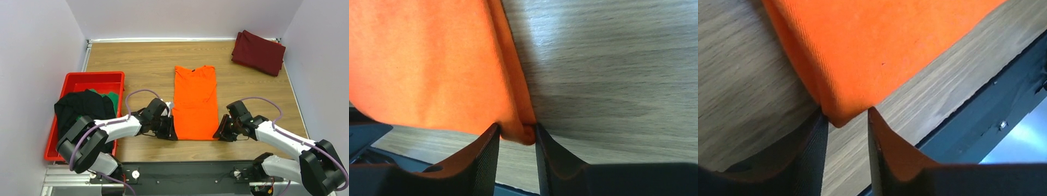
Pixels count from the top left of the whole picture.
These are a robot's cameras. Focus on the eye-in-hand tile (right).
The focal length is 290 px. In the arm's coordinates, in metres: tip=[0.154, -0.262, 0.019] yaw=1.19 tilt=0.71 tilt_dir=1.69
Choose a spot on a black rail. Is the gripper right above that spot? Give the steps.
Black rail: pixel (1004, 109)
Going straight down, the gripper lands at: (845, 111)
Offset right in the picture ≈ 0.214 m
Offset up in the picture ≈ -0.105 m
Picture right, in the arm's axes = (cos(yaw), sin(yaw)) = (cos(1.19), sin(1.19)) = (0.372, 0.928)
Picture up, in the arm's axes = (-sin(yaw), cos(yaw)) = (-0.928, 0.372)
Move = offset right * picture right + offset up * picture up = 0.214 * (0.372, 0.928) + (-0.105) * (-0.928, 0.372) = (0.177, 0.160) m
Target = tip + move = (0.154, -0.262) + (0.177, 0.160) = (0.331, -0.102) m
Distance to move = sqrt(0.177^2 + 0.160^2) = 0.239 m
Lined up (within 0.02 m)? 0.239 >= 0.02, so no
